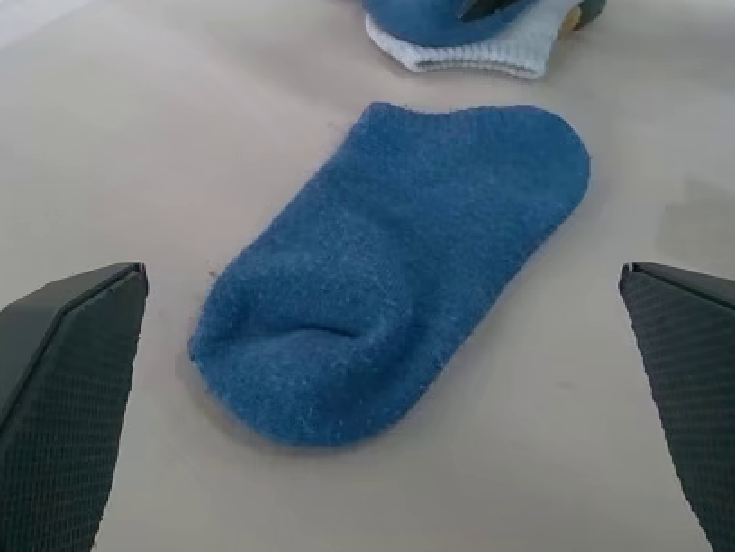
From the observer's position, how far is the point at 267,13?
13.78 inches

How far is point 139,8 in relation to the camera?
0.340 meters

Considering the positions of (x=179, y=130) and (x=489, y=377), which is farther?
(x=179, y=130)

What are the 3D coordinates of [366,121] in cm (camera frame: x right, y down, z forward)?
(0.0, -5.9, 27.1)

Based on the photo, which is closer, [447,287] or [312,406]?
[312,406]

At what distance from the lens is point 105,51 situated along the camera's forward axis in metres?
0.308

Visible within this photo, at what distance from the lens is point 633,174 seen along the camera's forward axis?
288 mm

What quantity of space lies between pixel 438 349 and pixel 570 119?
0.156m

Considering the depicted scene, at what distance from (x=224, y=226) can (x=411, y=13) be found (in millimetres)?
151

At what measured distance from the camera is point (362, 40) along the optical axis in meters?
0.340

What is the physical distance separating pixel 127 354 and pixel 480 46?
0.891ft

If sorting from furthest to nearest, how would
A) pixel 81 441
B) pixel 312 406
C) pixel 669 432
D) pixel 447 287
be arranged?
1. pixel 447 287
2. pixel 312 406
3. pixel 669 432
4. pixel 81 441

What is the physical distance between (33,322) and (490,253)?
0.175 meters

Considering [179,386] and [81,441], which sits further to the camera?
[179,386]

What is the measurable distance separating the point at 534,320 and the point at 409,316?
47mm

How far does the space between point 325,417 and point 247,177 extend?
0.113 meters

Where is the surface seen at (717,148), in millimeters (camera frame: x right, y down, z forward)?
(148, -54, 307)

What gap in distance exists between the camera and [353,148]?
10.20 inches

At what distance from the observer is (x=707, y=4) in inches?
16.45

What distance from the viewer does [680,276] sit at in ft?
0.313

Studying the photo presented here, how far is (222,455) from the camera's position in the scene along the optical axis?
179 millimetres

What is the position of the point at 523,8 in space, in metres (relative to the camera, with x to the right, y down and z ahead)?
(0.075, -0.129, 0.340)

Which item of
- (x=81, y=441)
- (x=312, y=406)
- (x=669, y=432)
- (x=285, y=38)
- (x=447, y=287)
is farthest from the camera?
(x=285, y=38)
